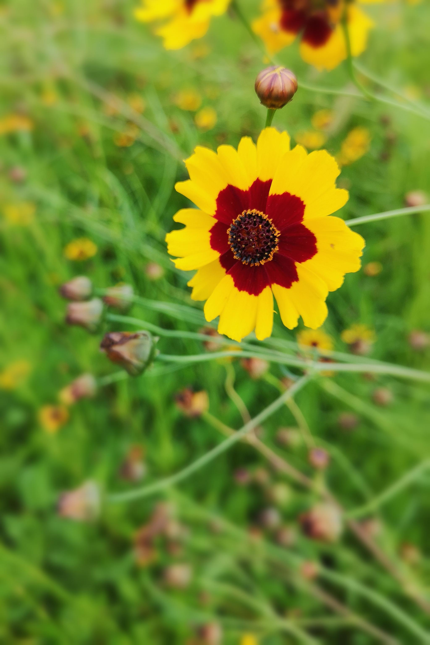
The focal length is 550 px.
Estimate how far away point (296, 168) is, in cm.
9.3
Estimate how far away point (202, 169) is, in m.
0.094
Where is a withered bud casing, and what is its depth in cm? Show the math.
Location: (130, 349)
Endpoints: (101, 343), (154, 355)
Size in pixels = sqrt((154 - 101)**2 + (355 - 343)**2) = 54 px
Physical size ~ 1.0 cm
Depth = focal length * physical size / size in pixels = 550 * 1.0 / 54 = 10.2 cm
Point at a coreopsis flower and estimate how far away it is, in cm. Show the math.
Location: (263, 234)
Endpoints: (261, 133), (270, 333)
Size in pixels = sqrt((270 - 261)**2 + (333 - 133)**2) = 200 px
Physical size ~ 3.6 cm
Depth = focal length * physical size / size in pixels = 550 * 3.6 / 200 = 9.9 cm
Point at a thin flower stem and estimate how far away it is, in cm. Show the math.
Location: (214, 451)
Endpoints: (109, 502), (308, 380)
Size in pixels = sqrt((308 - 109)**2 + (502 - 380)**2) = 233 px
Physical size ~ 4.6 cm
Depth = focal length * physical size / size in pixels = 550 * 4.6 / 233 = 10.9 cm
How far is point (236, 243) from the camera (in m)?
0.103
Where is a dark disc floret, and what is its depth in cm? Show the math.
Location: (253, 238)
Endpoints: (247, 210), (258, 265)
Size in pixels = sqrt((258 - 247)**2 + (265 - 210)**2) = 56 px
Physical size ~ 1.0 cm
Depth = focal length * physical size / size in pixels = 550 * 1.0 / 56 = 9.8 cm
